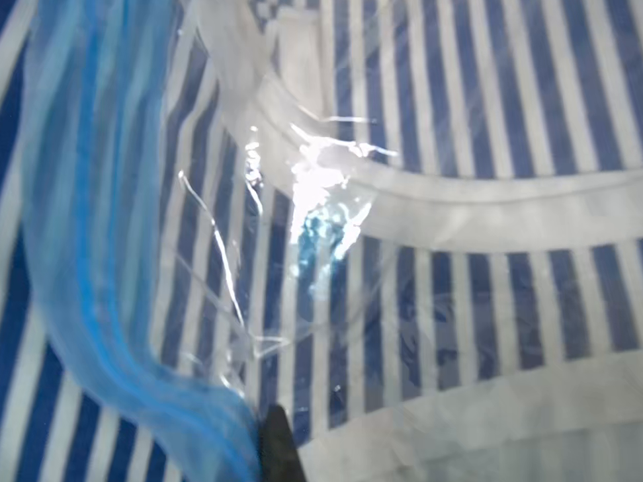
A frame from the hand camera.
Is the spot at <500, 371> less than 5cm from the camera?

no

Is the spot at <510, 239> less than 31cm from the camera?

yes

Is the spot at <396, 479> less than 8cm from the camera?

no

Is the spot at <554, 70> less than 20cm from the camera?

yes

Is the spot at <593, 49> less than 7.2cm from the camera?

no

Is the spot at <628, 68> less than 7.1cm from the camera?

no

